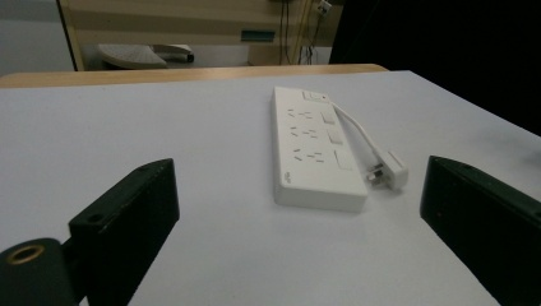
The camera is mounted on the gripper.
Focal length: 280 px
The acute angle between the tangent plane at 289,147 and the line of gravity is 90°.
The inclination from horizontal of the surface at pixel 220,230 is 0°.
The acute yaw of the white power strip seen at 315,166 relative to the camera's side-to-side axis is 89°.
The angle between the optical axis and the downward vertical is 53°.
